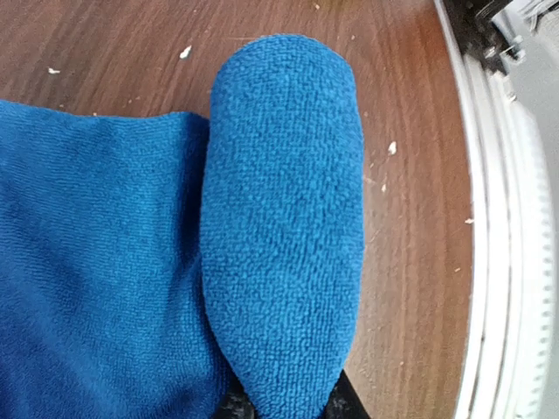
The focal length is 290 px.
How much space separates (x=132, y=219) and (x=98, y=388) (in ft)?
0.202

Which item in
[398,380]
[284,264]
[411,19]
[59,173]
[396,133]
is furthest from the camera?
[411,19]

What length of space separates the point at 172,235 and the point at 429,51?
0.712ft

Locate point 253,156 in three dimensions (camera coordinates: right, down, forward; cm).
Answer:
(-0.8, -1.4, 6.5)

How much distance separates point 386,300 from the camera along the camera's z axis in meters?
0.128

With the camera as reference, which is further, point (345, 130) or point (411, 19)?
point (411, 19)

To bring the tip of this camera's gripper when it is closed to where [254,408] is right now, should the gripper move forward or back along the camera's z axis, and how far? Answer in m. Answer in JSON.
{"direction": "back", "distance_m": 0.027}

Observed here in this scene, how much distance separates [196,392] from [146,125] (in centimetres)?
9.4

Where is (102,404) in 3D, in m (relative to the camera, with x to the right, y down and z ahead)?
(-0.065, 0.066, 0.075)

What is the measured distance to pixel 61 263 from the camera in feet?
0.264

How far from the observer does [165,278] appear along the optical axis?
0.293 feet

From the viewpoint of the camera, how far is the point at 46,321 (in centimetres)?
7.4

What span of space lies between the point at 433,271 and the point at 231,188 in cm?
12.2

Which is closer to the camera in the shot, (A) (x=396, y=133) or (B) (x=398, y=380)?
(B) (x=398, y=380)

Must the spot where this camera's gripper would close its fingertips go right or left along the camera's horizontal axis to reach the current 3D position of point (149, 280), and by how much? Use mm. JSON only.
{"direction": "left", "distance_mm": 46}

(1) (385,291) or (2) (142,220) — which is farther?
(1) (385,291)

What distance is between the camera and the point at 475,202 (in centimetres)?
16.2

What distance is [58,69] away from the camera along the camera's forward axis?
100 mm

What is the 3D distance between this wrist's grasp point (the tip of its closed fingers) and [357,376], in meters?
0.043

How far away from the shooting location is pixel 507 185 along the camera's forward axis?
17.9 centimetres

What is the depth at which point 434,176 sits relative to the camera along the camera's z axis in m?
0.153

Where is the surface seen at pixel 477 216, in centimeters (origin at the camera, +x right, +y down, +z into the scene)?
(12.0, -0.1, 16.0)

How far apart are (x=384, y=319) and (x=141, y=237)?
0.355ft

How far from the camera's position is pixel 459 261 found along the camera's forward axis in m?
0.148

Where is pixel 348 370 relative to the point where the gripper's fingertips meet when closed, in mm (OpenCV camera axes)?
(26, 14, 23)

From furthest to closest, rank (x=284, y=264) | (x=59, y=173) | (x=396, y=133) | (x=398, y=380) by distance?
(x=396, y=133)
(x=398, y=380)
(x=59, y=173)
(x=284, y=264)

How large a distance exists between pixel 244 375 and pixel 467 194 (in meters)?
0.166
